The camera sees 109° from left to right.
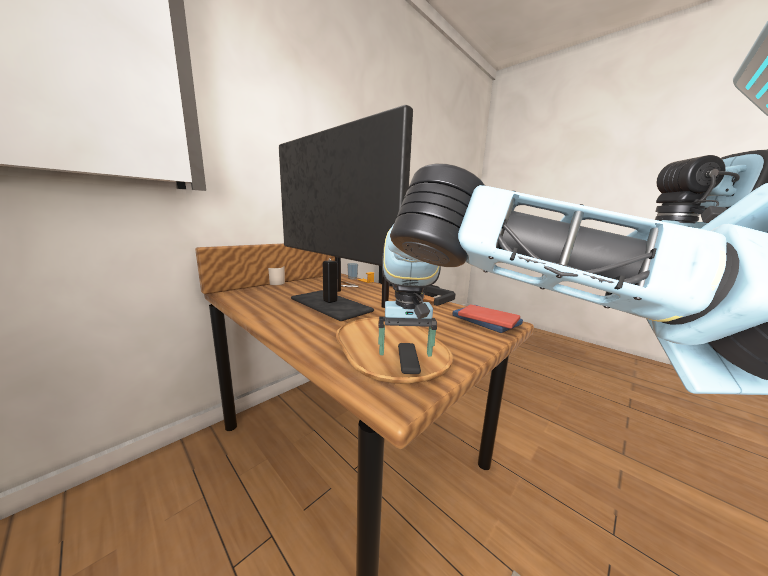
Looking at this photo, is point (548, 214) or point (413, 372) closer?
point (413, 372)

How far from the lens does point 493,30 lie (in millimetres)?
2300

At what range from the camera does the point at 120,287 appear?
114.9cm

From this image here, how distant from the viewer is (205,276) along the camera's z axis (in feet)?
4.21

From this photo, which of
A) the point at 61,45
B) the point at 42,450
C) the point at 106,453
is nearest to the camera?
the point at 61,45

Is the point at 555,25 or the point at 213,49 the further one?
the point at 555,25

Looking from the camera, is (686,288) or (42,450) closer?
(686,288)

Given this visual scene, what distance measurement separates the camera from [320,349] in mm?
813

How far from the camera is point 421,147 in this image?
92.12 inches

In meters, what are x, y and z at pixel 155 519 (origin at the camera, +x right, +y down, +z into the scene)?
(-0.863, 0.875, 1.037)

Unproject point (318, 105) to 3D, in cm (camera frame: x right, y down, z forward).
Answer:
(-38.5, -107.2, 161.1)

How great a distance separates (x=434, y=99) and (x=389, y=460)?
8.765ft

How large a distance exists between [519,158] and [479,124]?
56.2cm

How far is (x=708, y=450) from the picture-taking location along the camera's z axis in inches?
57.26

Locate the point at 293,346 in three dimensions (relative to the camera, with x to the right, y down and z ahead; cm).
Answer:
(-27.2, 17.6, 82.6)

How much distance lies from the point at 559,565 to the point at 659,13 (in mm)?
3518

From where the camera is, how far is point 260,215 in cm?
149.8

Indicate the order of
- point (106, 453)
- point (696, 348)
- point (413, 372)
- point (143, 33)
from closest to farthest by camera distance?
point (696, 348) → point (413, 372) → point (143, 33) → point (106, 453)

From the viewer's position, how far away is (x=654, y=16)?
81.96 inches

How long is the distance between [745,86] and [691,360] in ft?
1.62

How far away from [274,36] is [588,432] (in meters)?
2.69

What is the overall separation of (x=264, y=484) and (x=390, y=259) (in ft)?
4.15

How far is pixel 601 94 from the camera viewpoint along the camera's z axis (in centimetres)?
238.1
